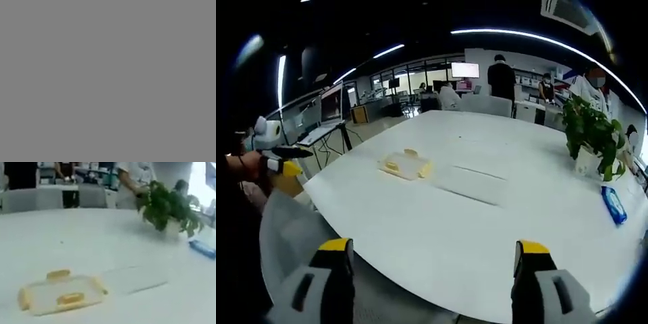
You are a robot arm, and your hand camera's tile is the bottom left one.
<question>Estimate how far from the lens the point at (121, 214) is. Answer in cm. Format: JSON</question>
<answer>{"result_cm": 129.8}</answer>
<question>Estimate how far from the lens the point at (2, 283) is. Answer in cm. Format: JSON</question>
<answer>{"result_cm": 37.4}</answer>
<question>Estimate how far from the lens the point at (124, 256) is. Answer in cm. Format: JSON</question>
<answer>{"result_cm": 62.4}</answer>
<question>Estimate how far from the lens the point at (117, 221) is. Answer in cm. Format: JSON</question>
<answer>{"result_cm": 108.2}</answer>
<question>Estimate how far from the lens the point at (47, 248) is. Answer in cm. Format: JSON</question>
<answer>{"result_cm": 59.2}</answer>
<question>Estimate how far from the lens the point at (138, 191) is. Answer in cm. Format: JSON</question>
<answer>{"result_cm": 156.3}</answer>
